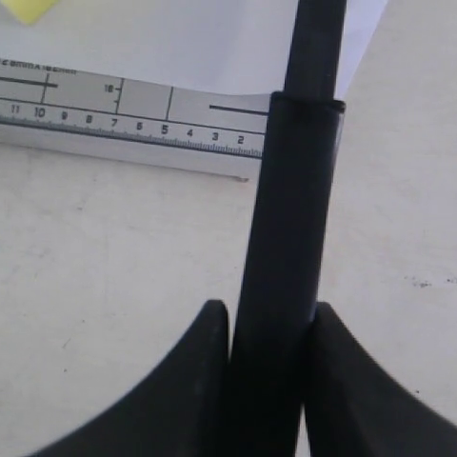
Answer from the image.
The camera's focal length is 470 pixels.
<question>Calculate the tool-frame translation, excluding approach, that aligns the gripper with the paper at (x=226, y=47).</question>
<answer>Left by 1.4 centimeters and up by 6.9 centimeters.</answer>
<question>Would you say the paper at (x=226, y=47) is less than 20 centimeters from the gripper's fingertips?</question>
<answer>Yes.</answer>
